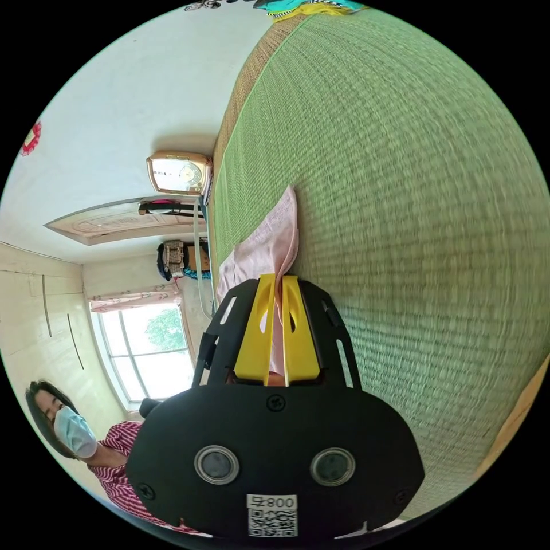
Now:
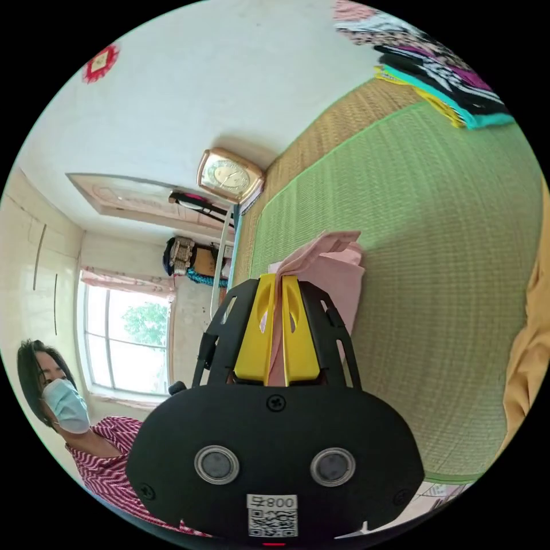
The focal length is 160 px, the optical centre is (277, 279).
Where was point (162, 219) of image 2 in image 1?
[145, 230]
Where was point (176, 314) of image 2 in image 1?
[187, 314]
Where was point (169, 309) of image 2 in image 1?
[180, 311]
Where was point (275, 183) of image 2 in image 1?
[217, 164]
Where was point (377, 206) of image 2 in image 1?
[272, 151]
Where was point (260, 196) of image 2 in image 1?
[212, 182]
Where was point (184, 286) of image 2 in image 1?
[188, 286]
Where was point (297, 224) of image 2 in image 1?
[229, 204]
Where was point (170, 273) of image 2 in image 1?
[168, 278]
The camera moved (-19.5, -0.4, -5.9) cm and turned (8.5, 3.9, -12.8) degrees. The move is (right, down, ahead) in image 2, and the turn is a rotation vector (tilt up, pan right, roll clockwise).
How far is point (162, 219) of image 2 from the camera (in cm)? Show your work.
Same point in image 1: (145, 230)
Lens distortion: too large to triangulate
Estimated depth ≈ 169.1 cm
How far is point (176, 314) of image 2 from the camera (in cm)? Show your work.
Same point in image 1: (187, 314)
Lens distortion: too large to triangulate
Estimated depth ≈ 269.6 cm
